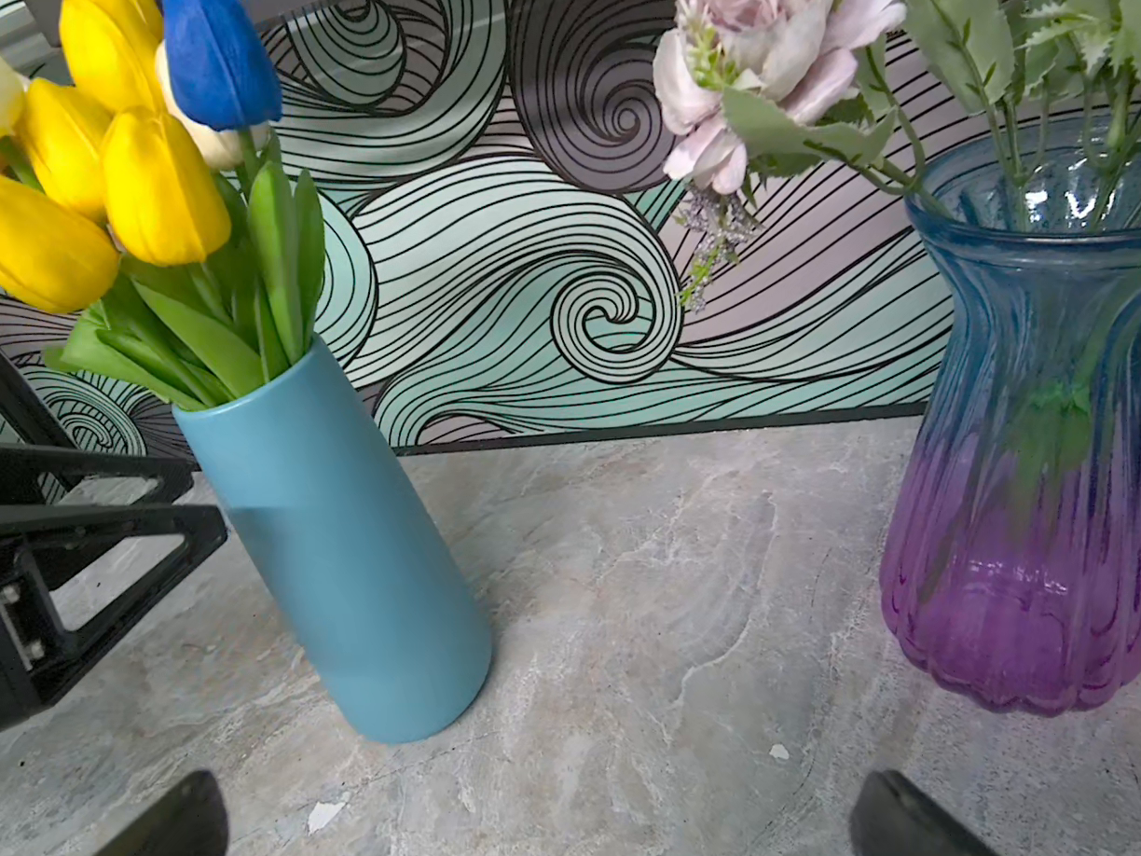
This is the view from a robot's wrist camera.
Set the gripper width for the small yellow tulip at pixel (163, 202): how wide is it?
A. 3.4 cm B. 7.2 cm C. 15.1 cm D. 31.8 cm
A
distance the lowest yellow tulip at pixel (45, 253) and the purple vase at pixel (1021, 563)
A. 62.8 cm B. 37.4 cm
B
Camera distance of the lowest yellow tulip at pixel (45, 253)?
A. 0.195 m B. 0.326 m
A
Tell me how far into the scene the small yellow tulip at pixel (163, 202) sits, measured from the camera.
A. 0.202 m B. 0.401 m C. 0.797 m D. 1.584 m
A
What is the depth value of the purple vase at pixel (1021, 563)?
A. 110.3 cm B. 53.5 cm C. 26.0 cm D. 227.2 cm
C
